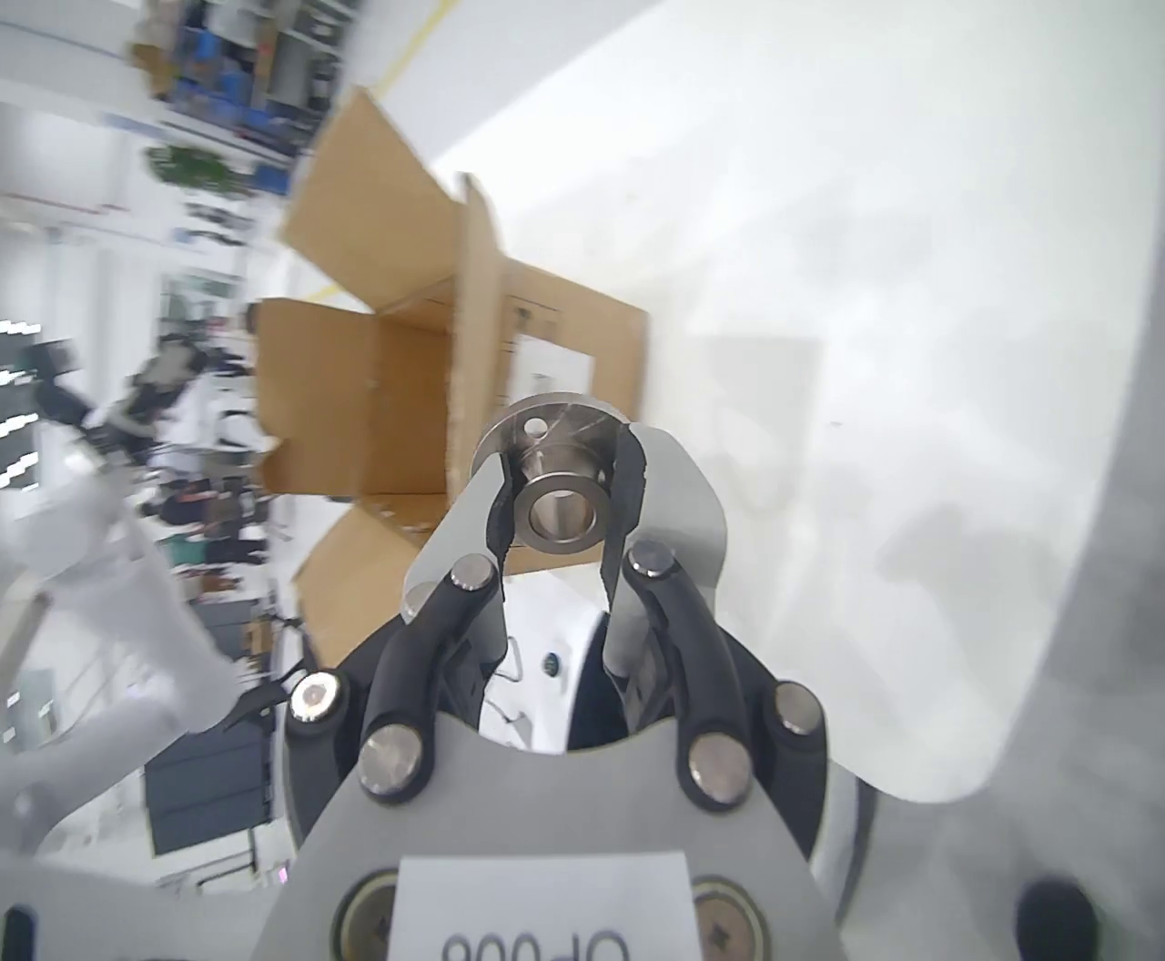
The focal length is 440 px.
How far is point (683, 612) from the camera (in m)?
0.076
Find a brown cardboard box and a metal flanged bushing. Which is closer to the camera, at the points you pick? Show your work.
Brown cardboard box: pixel (378, 409), depth ≈ 54.8 cm
Metal flanged bushing: pixel (556, 441), depth ≈ 12.7 cm
Depths: 12.7 < 54.8
Closer: metal flanged bushing
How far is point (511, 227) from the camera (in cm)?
58.5
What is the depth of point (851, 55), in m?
0.263
